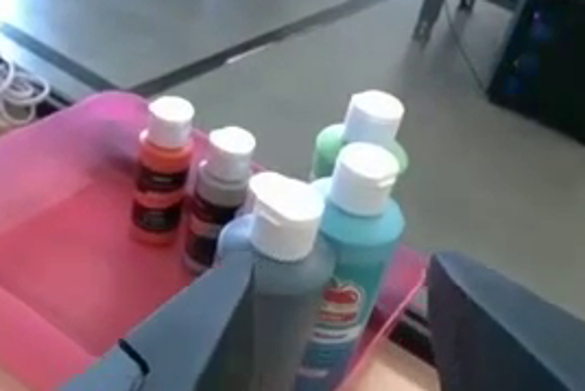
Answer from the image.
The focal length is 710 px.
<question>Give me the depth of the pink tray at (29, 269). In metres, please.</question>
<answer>0.437 metres</answer>
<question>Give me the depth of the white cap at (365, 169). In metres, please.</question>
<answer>0.311 metres</answer>
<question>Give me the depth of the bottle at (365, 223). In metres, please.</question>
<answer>0.318 metres</answer>
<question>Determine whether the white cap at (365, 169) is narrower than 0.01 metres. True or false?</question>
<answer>False</answer>
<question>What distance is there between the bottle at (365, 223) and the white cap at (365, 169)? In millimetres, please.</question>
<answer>25 millimetres</answer>
